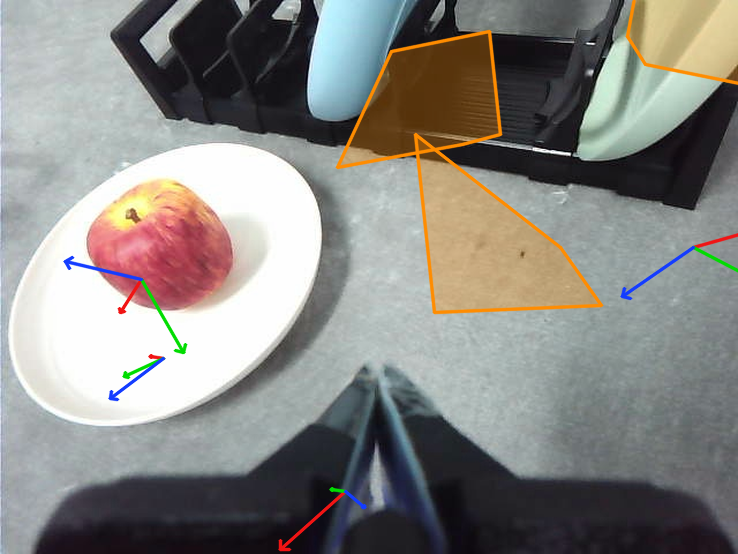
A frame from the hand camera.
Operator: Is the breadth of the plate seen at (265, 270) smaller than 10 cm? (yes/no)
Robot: no
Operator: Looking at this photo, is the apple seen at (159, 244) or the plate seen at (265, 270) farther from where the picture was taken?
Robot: the plate
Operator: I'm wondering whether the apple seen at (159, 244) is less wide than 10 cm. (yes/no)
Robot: yes
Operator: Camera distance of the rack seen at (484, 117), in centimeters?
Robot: approximately 35.5 cm
